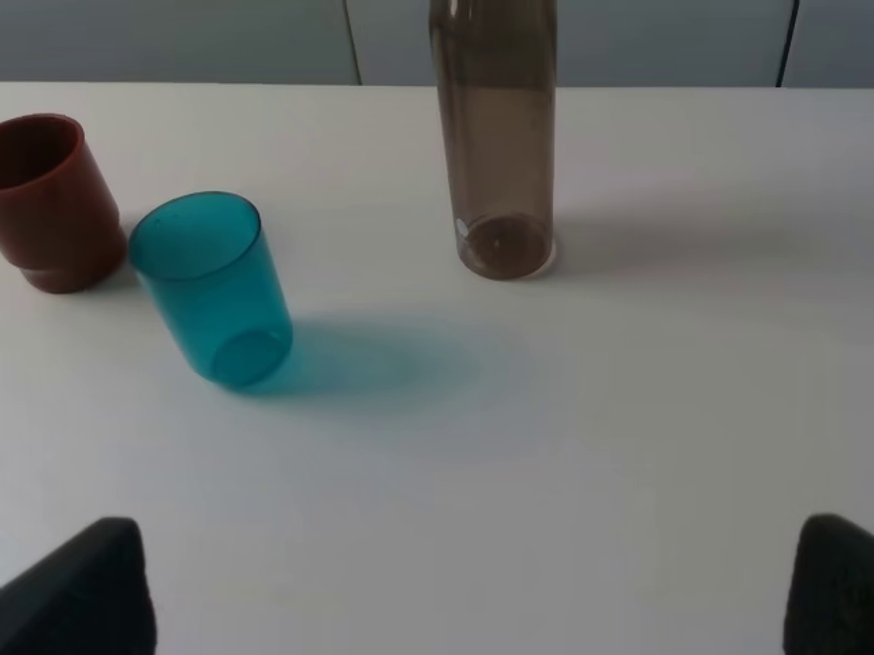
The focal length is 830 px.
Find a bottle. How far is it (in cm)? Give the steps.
Location: (493, 138)
Edge pixels: (444, 140), (553, 140)
Size in the image = 553 - 444 = 109 px
Actual size: about 5.9 cm
Depth = focal length * actual size / size in the image = 830 * 5.9 / 109 = 44.9 cm
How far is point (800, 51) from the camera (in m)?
0.698
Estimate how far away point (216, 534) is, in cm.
41.8
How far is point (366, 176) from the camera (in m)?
0.585
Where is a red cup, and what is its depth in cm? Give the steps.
Location: (48, 205)
Edge pixels: (63, 116), (63, 292)
Size in the image = 292 - 116 = 176 px
Actual size: about 11.0 cm
Depth = focal length * actual size / size in the image = 830 * 11.0 / 176 = 51.9 cm
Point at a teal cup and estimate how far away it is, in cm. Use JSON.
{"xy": [210, 287], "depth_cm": 41.4}
